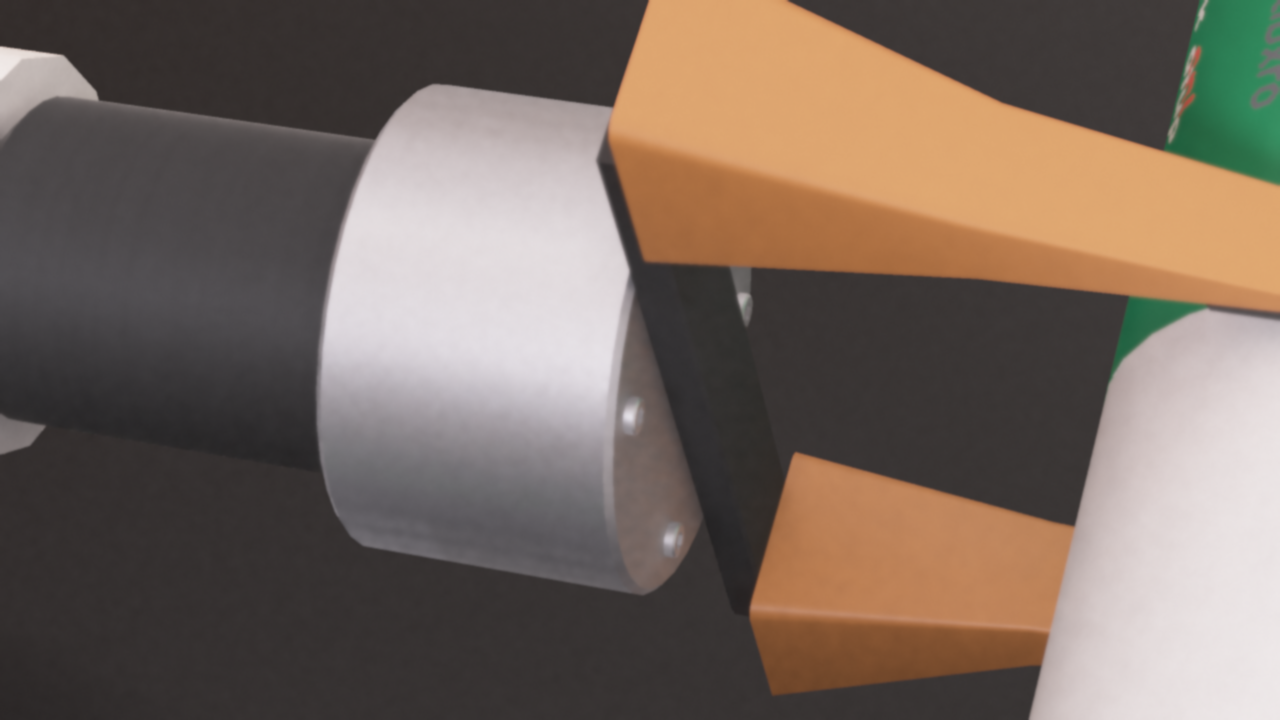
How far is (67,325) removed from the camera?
467 millimetres

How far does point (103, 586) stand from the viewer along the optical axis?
0.58m

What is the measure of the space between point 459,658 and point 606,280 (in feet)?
0.46

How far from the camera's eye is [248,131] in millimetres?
476

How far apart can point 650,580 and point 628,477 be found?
0.077ft

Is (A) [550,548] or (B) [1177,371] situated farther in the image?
(A) [550,548]

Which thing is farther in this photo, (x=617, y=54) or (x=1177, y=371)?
(x=617, y=54)

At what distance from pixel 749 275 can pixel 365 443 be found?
7.1cm

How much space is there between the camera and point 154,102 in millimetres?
705

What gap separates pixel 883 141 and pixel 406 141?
0.258ft

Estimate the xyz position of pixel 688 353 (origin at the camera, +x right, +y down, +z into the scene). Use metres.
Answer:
(0.006, -0.001, 0.447)

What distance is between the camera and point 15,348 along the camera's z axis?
1.548 ft

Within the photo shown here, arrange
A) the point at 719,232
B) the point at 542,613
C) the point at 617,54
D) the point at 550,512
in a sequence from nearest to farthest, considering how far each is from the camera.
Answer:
the point at 719,232, the point at 550,512, the point at 542,613, the point at 617,54

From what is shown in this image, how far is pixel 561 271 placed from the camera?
1.441ft

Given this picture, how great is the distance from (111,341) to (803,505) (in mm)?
106

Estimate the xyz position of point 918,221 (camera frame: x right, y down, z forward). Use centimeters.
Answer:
(3.2, -1.6, 40.1)

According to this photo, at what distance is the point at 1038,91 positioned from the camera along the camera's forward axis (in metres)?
0.71

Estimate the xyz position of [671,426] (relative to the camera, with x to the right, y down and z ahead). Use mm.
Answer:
(4, 9, 465)

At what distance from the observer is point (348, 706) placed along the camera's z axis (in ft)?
1.81

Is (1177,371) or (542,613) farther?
(542,613)

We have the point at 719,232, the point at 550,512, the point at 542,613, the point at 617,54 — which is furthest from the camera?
the point at 617,54

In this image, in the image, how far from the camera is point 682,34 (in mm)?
402

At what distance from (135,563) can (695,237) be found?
20.0 centimetres
